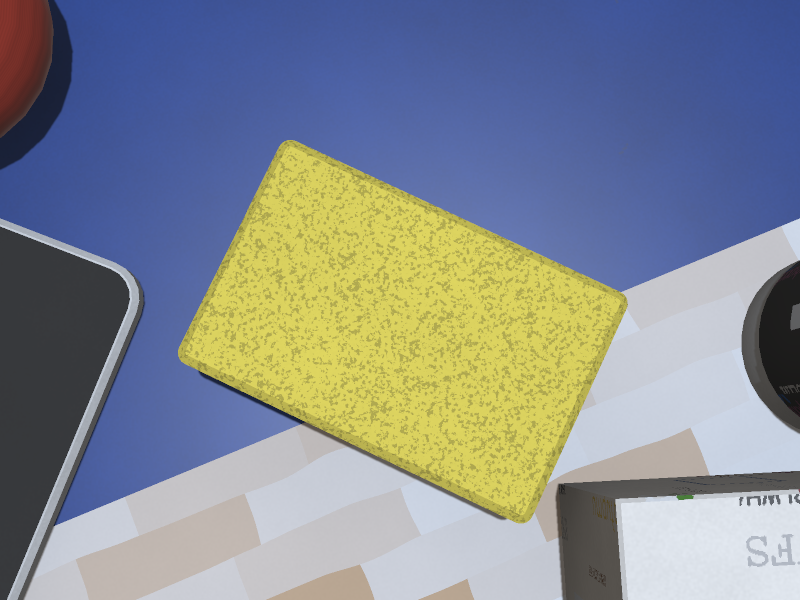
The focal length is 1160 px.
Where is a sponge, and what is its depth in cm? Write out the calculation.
Position in the image: (404, 330)
Edge pixels: (230, 245), (579, 412)
Size in the image = sqrt((579 - 230)^2 + (412 - 245)^2) = 387 px
Actual size: about 8.6 cm
Distance from the camera = focal length * actual size / size in the image = 1160 * 8.6 / 387 = 25.8 cm
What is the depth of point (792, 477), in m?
0.26
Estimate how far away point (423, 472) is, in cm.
25.4
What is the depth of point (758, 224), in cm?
30.2
